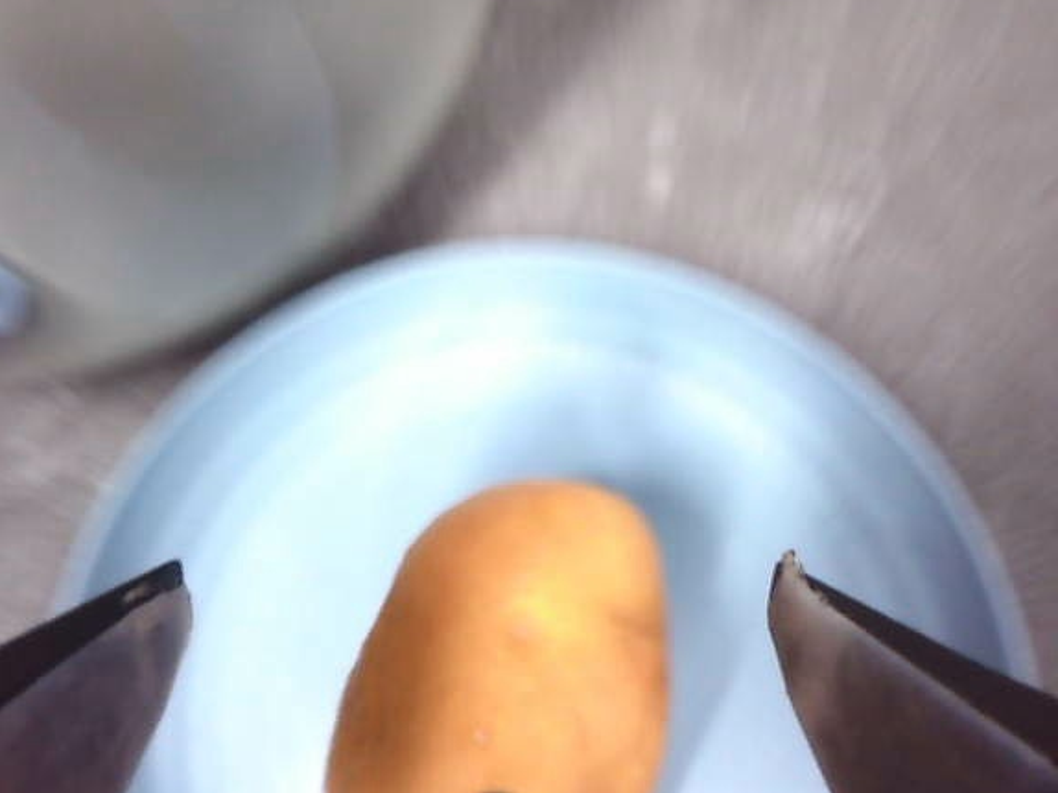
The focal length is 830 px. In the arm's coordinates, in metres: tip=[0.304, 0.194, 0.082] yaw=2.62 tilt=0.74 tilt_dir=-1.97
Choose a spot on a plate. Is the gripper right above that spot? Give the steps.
Plate: at (249, 519)
Spot straight below the gripper: (488, 595)
Offset right in the image ~ -0.066 m
Offset up in the image ~ 0.028 m
Image right, in the arm's axes = (cos(yaw), sin(yaw)) = (cos(2.62), sin(2.62)) = (-0.867, 0.498)
Image up, in the arm's axes = (-sin(yaw), cos(yaw)) = (-0.498, -0.867)
Move = offset right * image right + offset up * image up = -0.066 * (-0.867, 0.498) + 0.028 * (-0.498, -0.867) = (0.043, -0.057) m
Target = tip + move = (0.304, 0.194) + (0.043, -0.057) = (0.347, 0.137) m
Distance to move = sqrt(0.043**2 + (-0.057)**2) = 0.071 m
Lined up (within 0.02 m)? 0.071 >= 0.02, so no
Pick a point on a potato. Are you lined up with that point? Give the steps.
Potato: at (515, 675)
Spot straight below the gripper: (488, 595)
Offset right in the image ~ 0.004 m
Offset up in the image ~ -0.013 m
Image right, in the arm's axes = (cos(yaw), sin(yaw)) = (cos(2.62), sin(2.62)) = (-0.867, 0.498)
Image up, in the arm's axes = (-sin(yaw), cos(yaw)) = (-0.498, -0.867)
Move = offset right * image right + offset up * image up = 0.004 * (-0.867, 0.498) + (-0.013) * (-0.498, -0.867) = (0.003, 0.013) m
Target = tip + move = (0.304, 0.194) + (0.003, 0.013) = (0.307, 0.207) m
Distance to move = sqrt(0.003**2 + 0.013**2) = 0.013 m
Lined up (within 0.02 m)? 0.013 < 0.02, so yes
